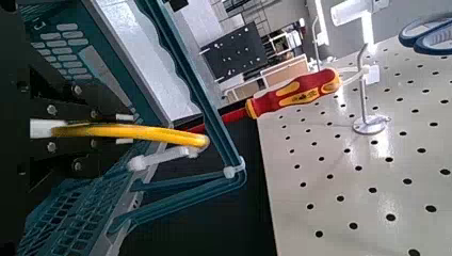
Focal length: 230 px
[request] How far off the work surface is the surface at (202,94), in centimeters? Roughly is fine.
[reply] 15
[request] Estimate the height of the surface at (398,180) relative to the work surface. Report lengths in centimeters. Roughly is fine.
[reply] 0
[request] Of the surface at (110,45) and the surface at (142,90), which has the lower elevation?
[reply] surface at (142,90)
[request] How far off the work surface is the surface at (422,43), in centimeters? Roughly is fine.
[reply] 9
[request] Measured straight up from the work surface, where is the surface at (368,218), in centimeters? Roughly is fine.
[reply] 0
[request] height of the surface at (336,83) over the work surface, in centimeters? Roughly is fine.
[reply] 8
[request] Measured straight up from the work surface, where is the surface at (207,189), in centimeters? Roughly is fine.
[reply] 8
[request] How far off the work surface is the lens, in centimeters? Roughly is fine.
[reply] 20
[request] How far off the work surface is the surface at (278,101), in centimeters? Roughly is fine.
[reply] 8
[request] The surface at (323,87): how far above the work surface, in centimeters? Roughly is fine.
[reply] 8
